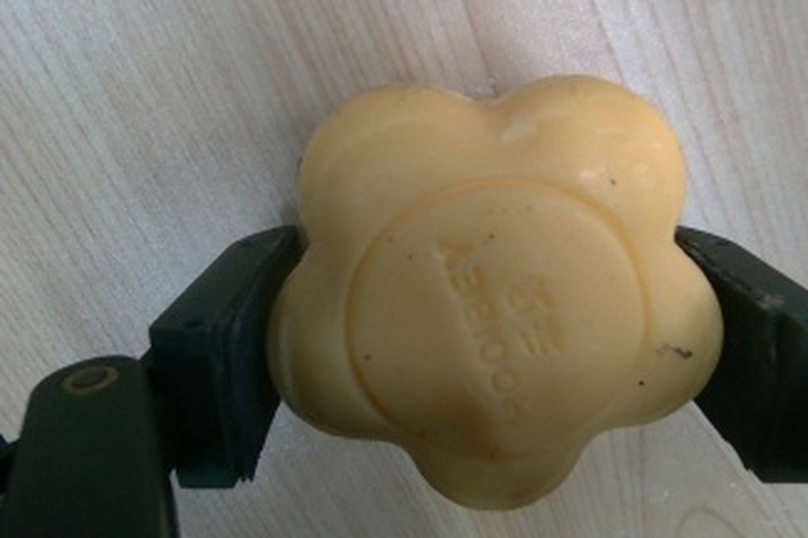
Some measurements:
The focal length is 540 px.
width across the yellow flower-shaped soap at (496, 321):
52 mm
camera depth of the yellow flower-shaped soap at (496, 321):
56 mm
